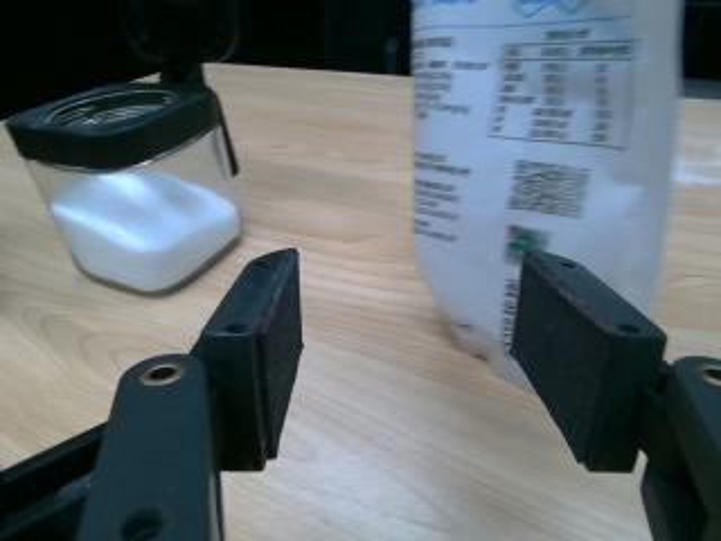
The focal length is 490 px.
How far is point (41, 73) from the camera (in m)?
0.89
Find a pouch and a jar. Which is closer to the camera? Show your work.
Pouch: pixel (546, 145), depth ≈ 13.9 cm
Jar: pixel (134, 188), depth ≈ 20.9 cm
Compare the depths: 13.9 < 20.9
Closer: pouch
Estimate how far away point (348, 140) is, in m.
0.40
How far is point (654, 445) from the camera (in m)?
0.07
